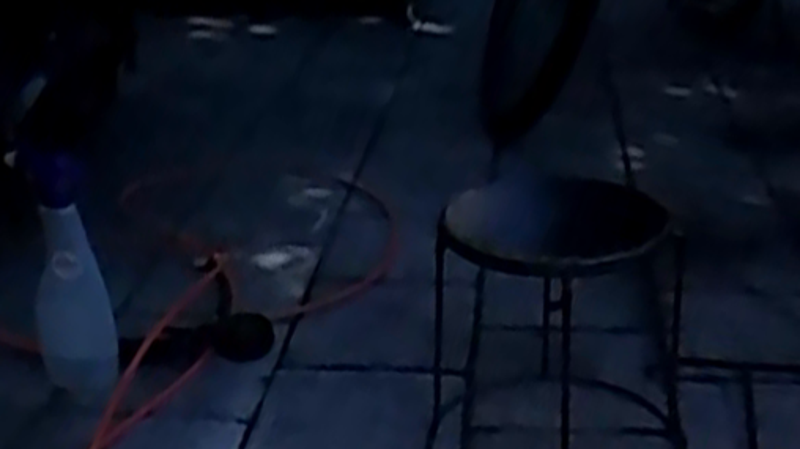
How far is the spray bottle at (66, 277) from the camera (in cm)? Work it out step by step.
Edge pixels: (41, 151), (91, 404)
Physical size ≈ 30.3 cm
Size in the image = √((91 − 41)² + (404 − 151)²) = 258 px
Focal length ≈ 1090 px
Distance = focal length × physical size / size in the image = 1090 × 30.3 / 258 = 128.0 cm
